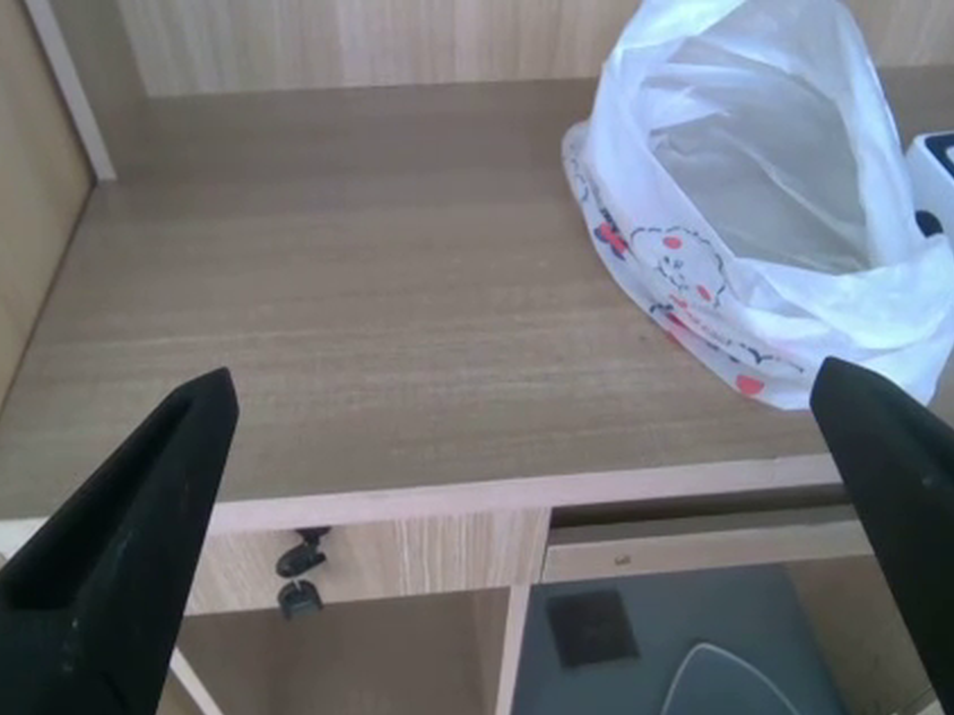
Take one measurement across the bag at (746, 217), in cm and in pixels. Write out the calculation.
Physical size ≈ 20.1 cm
Endpoints: (613, 273), (901, 152)
Apparent size = √((901 - 613)² + (273 - 152)²) = 312 px
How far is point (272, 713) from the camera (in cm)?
89.9
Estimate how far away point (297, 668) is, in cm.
93.5
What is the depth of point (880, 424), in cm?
10.8
